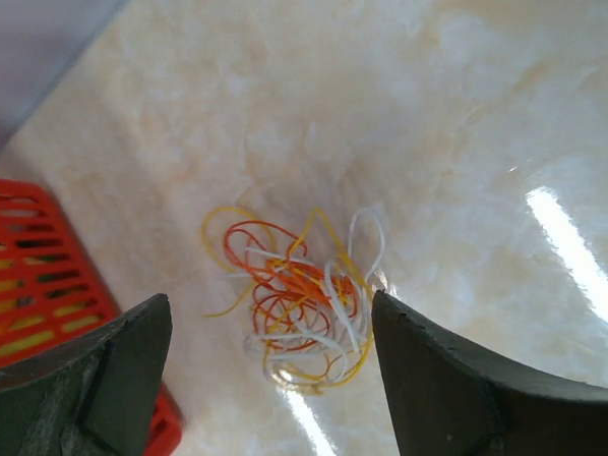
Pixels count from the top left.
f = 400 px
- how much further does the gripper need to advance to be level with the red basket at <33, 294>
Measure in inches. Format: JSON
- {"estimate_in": 2.8}
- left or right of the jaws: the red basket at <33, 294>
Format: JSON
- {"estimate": "left"}
